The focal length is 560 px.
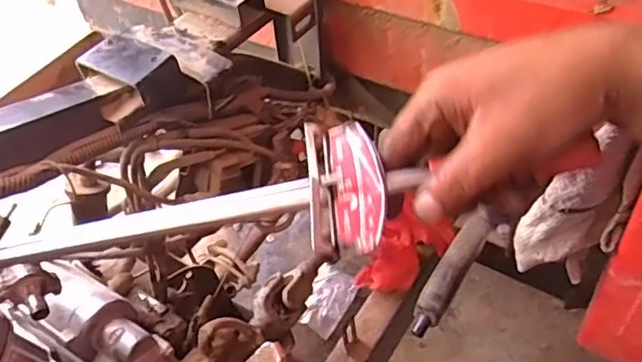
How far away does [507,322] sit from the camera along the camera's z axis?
1.130 m

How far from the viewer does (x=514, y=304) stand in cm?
116.2

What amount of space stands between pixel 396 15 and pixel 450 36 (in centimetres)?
6.9

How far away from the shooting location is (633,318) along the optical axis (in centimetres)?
52.3

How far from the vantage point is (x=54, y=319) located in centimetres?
53.8

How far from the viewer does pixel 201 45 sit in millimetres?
561

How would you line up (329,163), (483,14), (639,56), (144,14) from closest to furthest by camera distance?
(639,56)
(329,163)
(483,14)
(144,14)

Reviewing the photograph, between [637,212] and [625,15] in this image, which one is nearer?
[637,212]

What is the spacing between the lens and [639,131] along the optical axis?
11.50 inches

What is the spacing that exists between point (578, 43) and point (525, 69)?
0.029 metres

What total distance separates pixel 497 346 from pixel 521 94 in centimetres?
92.2

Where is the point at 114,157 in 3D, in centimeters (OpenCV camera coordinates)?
(-19.8, -2.3, 53.9)

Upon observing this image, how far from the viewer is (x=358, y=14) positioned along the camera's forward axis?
0.683 m

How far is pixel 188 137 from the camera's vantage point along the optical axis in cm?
54.4

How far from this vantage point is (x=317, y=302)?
1.162 meters

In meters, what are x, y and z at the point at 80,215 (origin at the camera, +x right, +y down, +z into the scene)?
(-0.245, 0.035, 0.572)

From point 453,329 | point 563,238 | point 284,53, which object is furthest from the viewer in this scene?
point 453,329

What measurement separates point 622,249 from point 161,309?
46.2cm

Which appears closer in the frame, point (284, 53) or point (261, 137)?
point (261, 137)

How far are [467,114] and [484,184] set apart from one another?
3.9 centimetres

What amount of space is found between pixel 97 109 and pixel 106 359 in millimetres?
233

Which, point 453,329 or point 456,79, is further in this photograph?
point 453,329

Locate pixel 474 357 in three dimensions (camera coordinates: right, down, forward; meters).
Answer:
(0.294, 0.339, 1.080)
